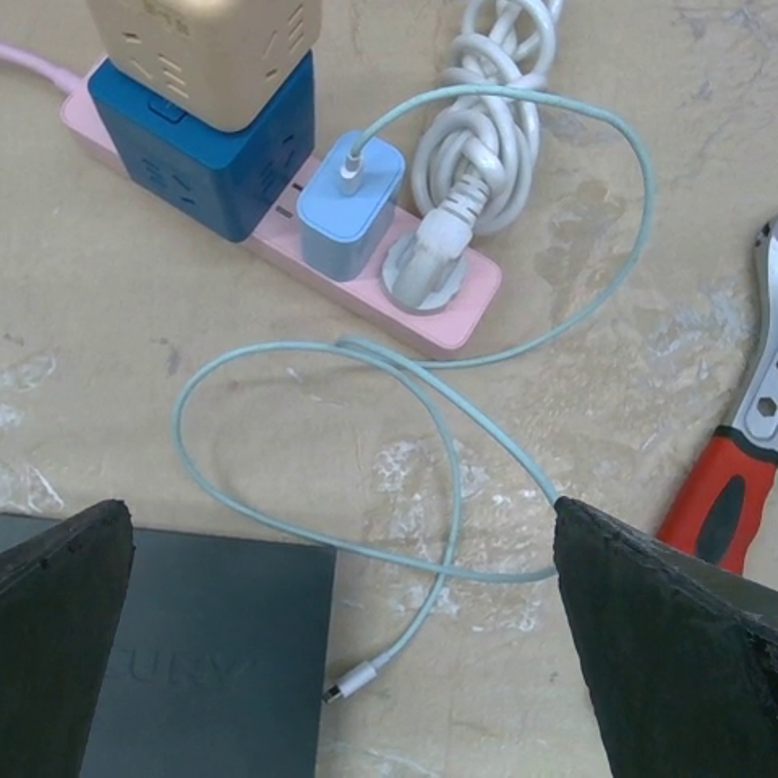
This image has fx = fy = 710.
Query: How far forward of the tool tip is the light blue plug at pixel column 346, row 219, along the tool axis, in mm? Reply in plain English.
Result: Projected onto the approach axis, the distance from the fingertips to the light blue plug at pixel column 346, row 219 comes to 135 millimetres.
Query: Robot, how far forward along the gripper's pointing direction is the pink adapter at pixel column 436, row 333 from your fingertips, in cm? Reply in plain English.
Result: Ignoring sideways offset, the pink adapter at pixel column 436, row 333 is ahead of the fingertips along the tool axis by 13.4 centimetres.
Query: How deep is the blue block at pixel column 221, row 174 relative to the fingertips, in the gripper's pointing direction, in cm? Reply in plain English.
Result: Only counting the approach direction, the blue block at pixel column 221, row 174 is forward of the fingertip plane by 13.7 centimetres.
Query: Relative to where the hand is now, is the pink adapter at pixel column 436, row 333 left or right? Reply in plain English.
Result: Relative to the gripper, the pink adapter at pixel column 436, row 333 is on the right.
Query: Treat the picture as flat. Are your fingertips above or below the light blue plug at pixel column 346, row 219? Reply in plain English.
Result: In the picture, the fingertips are below the light blue plug at pixel column 346, row 219.
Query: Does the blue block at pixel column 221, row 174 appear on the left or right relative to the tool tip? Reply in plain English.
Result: Relative to the end effector, the blue block at pixel column 221, row 174 falls on the left.
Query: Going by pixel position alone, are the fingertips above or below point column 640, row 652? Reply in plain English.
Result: The fingertips appear above point column 640, row 652 in the image.
